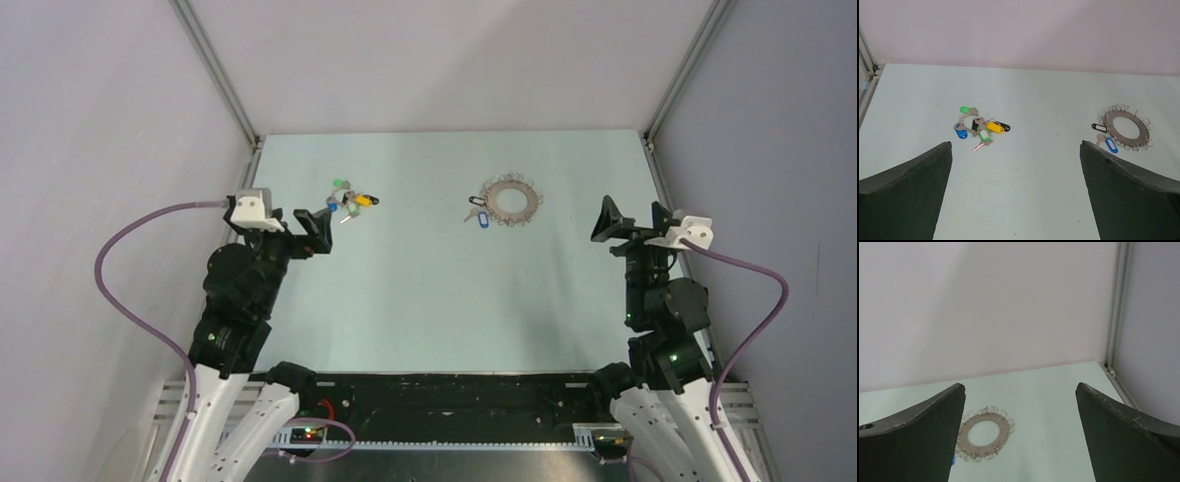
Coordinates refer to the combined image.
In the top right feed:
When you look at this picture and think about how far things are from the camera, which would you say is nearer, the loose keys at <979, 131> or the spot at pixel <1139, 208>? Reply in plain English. Looking at the loose keys at <979, 131> and the spot at pixel <1139, 208>, what sits nearer the lens is the spot at pixel <1139, 208>.
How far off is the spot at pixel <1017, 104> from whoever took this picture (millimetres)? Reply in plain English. Looking through the camera, the spot at pixel <1017, 104> is about 628 millimeters away.
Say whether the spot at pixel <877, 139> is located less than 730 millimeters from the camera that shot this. Yes
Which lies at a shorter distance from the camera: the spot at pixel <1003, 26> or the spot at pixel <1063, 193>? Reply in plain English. Of the spot at pixel <1063, 193> and the spot at pixel <1003, 26>, the one nearer the lens is the spot at pixel <1063, 193>.
